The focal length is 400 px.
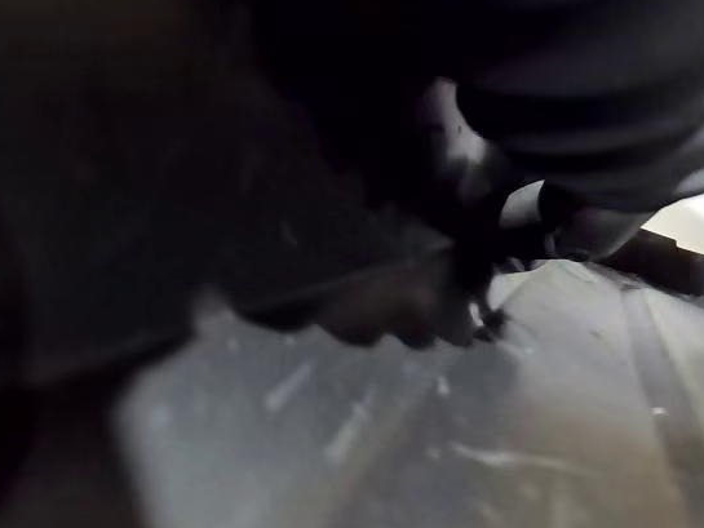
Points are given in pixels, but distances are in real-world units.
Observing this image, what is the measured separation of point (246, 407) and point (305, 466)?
0.015 meters

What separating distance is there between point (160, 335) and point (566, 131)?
7.9 cm

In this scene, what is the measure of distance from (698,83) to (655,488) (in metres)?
0.083

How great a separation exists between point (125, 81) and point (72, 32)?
1.1cm

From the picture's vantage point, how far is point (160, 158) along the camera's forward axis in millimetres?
69

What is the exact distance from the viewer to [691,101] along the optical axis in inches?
2.57

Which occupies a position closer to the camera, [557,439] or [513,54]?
[513,54]

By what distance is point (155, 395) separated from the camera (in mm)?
62

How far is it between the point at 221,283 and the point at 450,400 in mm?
61

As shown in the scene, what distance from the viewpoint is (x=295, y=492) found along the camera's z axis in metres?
0.066

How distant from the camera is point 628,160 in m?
0.078

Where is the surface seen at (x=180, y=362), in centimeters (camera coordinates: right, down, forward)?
(-2.9, 1.7, 6.7)

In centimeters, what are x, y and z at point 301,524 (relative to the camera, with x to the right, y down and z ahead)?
(-0.8, 4.2, 6.2)

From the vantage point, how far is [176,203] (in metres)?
0.070

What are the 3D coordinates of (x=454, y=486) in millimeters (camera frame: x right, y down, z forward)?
(20, 44, 77)

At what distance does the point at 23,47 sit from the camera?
68 mm

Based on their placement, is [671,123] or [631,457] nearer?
[671,123]

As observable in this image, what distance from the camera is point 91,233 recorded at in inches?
2.38

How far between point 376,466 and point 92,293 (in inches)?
2.27

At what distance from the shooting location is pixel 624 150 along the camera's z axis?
7.6 cm
